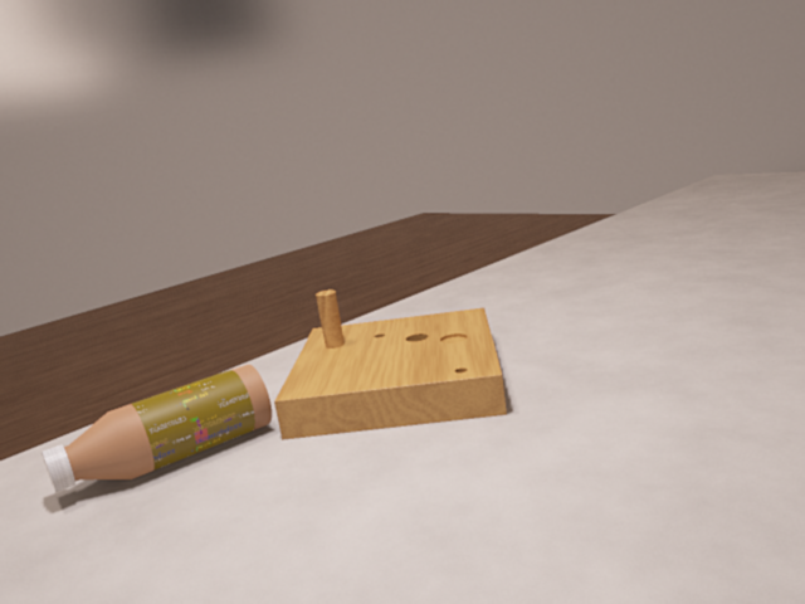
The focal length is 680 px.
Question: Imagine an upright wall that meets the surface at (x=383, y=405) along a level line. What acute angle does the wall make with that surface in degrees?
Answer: 0

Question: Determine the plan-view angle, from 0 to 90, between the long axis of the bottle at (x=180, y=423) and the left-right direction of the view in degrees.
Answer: 36

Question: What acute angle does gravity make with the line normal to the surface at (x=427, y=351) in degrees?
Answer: 0

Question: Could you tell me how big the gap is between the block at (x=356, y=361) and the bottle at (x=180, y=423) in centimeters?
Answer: 0.7

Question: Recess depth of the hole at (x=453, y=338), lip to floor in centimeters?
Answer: 0.3

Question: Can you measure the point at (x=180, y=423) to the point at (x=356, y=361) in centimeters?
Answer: 15.2

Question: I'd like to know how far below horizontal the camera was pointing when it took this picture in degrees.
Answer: 16

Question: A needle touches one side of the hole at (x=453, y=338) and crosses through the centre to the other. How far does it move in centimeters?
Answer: 2.4

